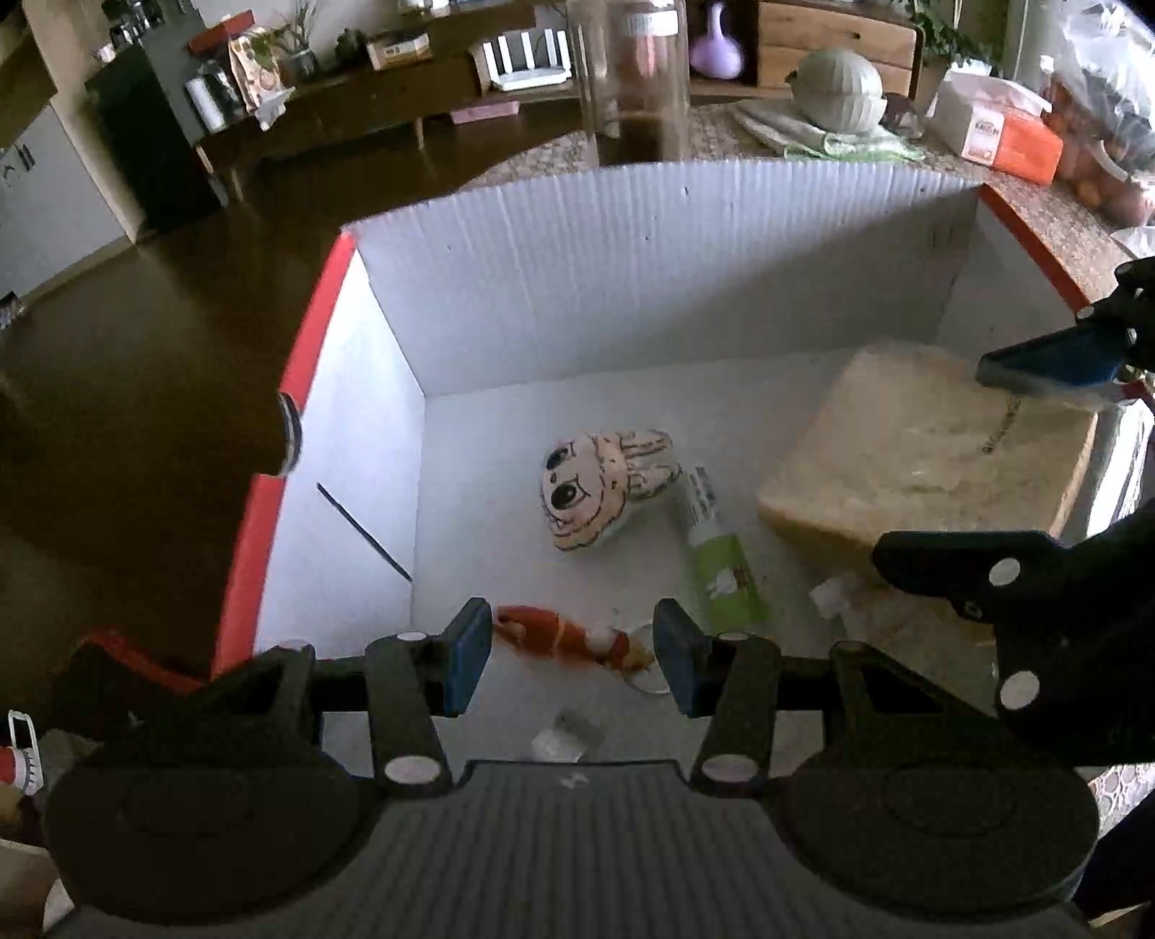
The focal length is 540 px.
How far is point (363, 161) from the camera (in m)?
1.617
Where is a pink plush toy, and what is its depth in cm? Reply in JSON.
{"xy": [595, 474], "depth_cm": 20.2}
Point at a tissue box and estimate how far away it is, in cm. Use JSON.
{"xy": [968, 125], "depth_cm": 33.8}
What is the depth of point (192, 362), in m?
1.227
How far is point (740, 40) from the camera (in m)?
1.140
